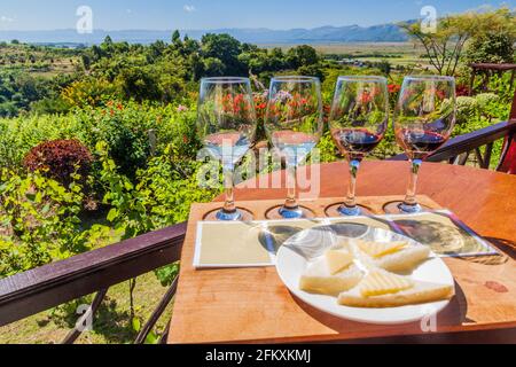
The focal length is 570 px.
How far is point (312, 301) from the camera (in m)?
0.529
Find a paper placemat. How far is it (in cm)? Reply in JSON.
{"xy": [279, 231], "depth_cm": 68.9}
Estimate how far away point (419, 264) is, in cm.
57.7
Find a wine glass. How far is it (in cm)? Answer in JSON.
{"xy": [227, 129], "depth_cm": 69.2}
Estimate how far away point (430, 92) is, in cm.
72.4
